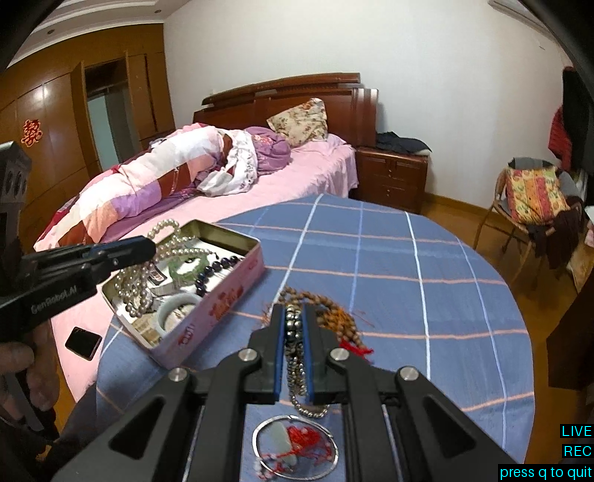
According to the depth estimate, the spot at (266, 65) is 161.7 centimetres from the camera.
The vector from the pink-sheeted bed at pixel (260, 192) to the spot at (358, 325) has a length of 81.3 centimetres.
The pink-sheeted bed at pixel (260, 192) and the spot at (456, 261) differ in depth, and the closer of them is the spot at (456, 261).
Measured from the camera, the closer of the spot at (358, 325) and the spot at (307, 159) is the spot at (358, 325).
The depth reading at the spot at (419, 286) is 26.0 centimetres.
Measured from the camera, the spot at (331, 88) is 143.2 centimetres away.
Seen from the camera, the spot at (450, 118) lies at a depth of 121.7 centimetres.
